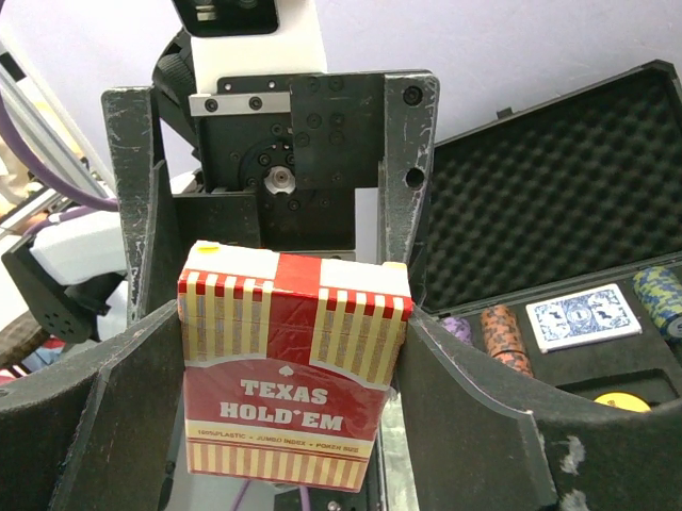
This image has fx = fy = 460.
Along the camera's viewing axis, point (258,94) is 19.9 centimetres out.
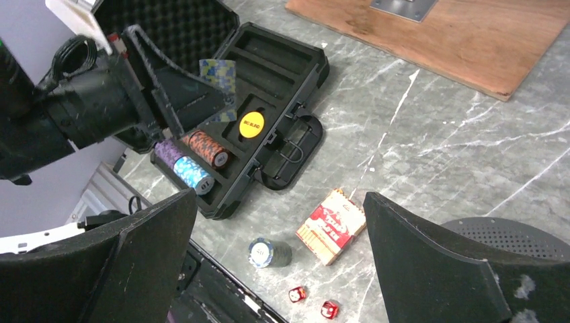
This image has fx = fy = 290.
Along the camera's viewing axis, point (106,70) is 24.7 centimetres out.
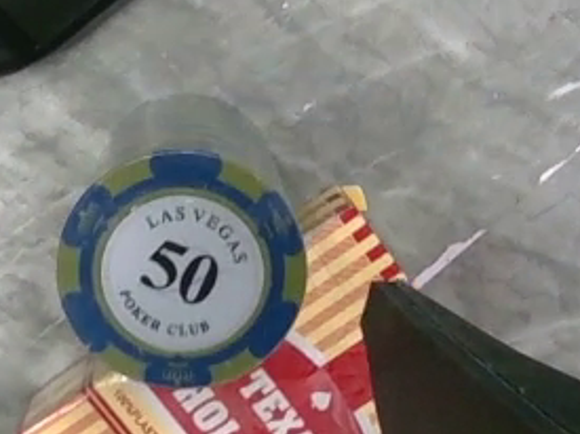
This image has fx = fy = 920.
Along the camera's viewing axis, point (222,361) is 15.0 centimetres out.
